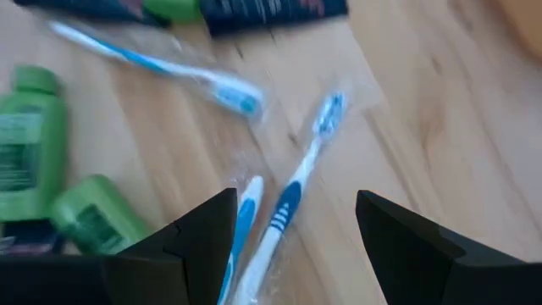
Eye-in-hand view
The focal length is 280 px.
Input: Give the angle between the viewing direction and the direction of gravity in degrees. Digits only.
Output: 8
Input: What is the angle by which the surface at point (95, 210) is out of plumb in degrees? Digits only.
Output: 82
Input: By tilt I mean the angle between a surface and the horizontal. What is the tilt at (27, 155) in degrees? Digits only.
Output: 13
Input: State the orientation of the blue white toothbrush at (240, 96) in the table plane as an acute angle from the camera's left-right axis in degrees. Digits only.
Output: 24
